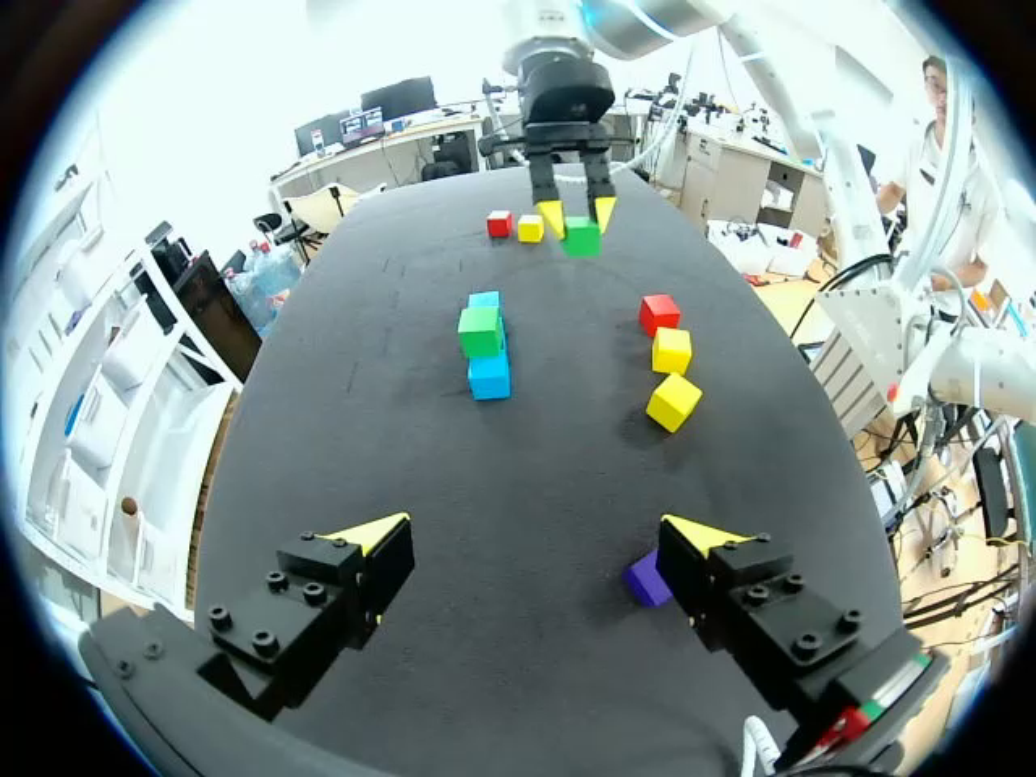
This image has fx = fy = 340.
Which is it for the purple cube at pixel x=641, y=575 to reach the gripped yellow cube at pixel x=530, y=225: farther from the camera, or closer to it?
1. farther
2. closer
-> 1. farther
For the purple cube at pixel x=641, y=575, the stationary target, which direction must the green cube at pixel x=479, y=327 be moved horizontally in the image?
1. right
2. left
-> 1. right
For grasp planning: is the width of the green cube at pixel x=479, y=327 less than 0.08 m?
1. No
2. Yes
-> 2. Yes
what move in the camera's directions, left/right, up/down and forward/back, gets the gripped yellow cube at pixel x=530, y=225 to where the green cube at pixel x=479, y=327 is?
1. left by 0.036 m, then down by 0.182 m, then back by 0.172 m
2. right by 0.036 m, then up by 0.182 m, then back by 0.172 m
3. right by 0.036 m, then down by 0.182 m, then back by 0.172 m
4. left by 0.036 m, then up by 0.182 m, then back by 0.172 m
-> 1. left by 0.036 m, then down by 0.182 m, then back by 0.172 m
quick one: in the image, would the purple cube at pixel x=641, y=575 go down or up to get to the green cube at pixel x=479, y=327?
1. down
2. up
-> 2. up
